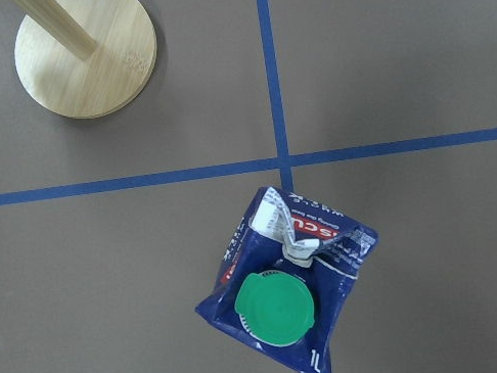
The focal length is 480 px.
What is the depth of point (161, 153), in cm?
42.1
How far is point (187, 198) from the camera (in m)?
0.416
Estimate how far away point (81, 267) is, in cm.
41.4
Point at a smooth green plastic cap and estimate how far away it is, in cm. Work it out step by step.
Position in the image: (273, 304)
Endpoints: (234, 309), (313, 309)
Size in the image = 313 - 234 = 79 px
Physical size ≈ 3.5 cm
Distance from the camera = focal length * physical size / size in the image = 480 * 3.5 / 79 = 21.3 cm
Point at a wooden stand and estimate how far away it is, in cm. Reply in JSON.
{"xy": [85, 40], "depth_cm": 40.1}
